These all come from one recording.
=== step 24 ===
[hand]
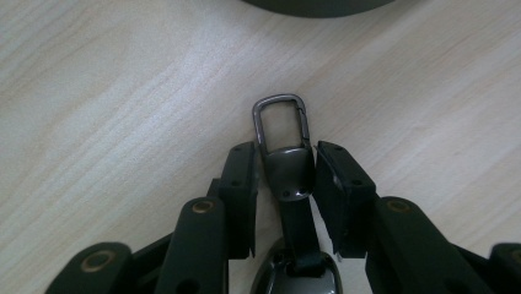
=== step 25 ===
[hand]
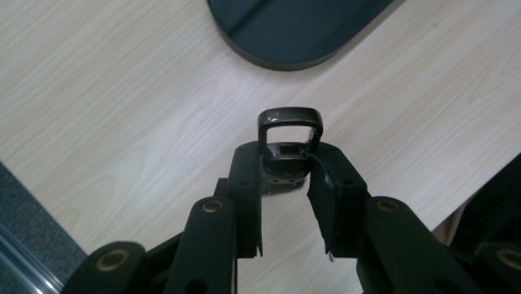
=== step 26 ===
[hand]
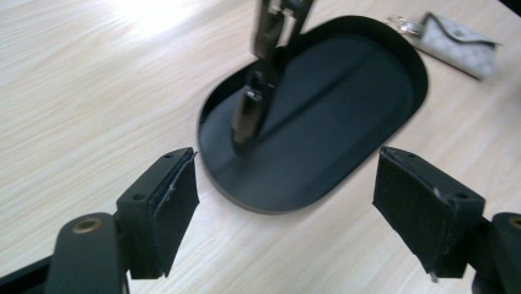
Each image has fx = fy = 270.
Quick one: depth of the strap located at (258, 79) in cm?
19.2 centimeters.

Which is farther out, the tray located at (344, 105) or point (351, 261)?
The tray located at (344, 105).

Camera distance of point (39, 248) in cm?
21.9 centimeters.

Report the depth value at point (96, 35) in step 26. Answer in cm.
30.4 centimeters.

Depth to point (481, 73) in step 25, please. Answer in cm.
26.1 centimeters.

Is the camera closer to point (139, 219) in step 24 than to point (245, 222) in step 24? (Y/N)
N.

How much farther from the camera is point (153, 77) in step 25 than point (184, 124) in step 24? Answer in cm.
14.8 centimeters.

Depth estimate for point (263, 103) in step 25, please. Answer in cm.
25.8 centimeters.

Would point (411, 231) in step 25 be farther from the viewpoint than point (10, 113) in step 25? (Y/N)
N.

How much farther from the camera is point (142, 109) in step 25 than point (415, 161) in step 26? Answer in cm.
17.0 centimeters.

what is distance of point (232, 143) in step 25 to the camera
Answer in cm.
25.9 centimeters.

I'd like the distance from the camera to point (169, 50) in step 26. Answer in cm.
31.1 centimeters.

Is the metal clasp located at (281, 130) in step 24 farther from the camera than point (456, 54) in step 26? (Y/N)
N.

